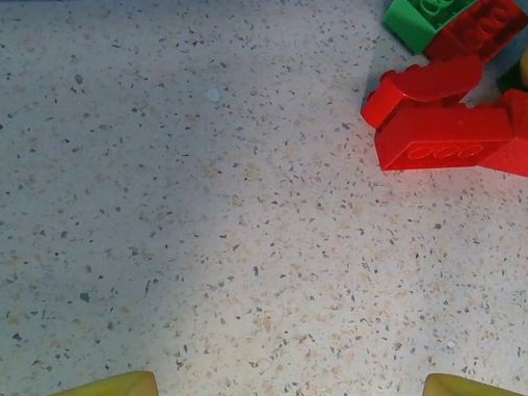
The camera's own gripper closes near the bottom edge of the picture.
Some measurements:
In the gripper's forward direction, the gap from the tips to the red lego near <493, 21> measures 21.8 cm.
Measured left/right from the fingertips, the red lego near <493, 21> sits 12.4 cm right.
From the hand's current position, the green brick near <416, 19> is to the right.
The axial distance from the jaws to the green brick near <416, 19> is 20.0 cm.
